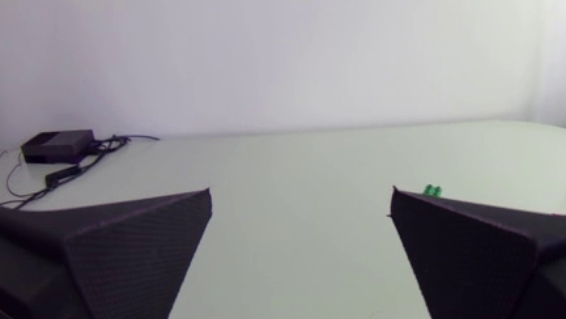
(1) what depth is pixel x=356, y=301 at
(in centimeters)
Solution: 31.9 cm.
(2) what depth is pixel x=103, y=12 at
(in centimeters)
Solution: 62.2 cm.
(3) what depth is pixel x=86, y=264 at
(in centimeters)
Solution: 4.9 cm.
(4) what depth is pixel x=157, y=130 at
(in centimeters)
Solution: 78.6 cm.
(5) what depth is pixel x=358, y=237 at
(in centimeters)
Solution: 42.2 cm.
(6) what depth is pixel x=256, y=15 at
(in centimeters)
Solution: 65.7 cm.
(7) Give me the depth of pixel x=530, y=258. (in centimeters)
Solution: 4.1 cm.
(8) how far between pixel x=103, y=12 and pixel x=358, y=237
(in centimeters)
Solution: 80.3 cm.
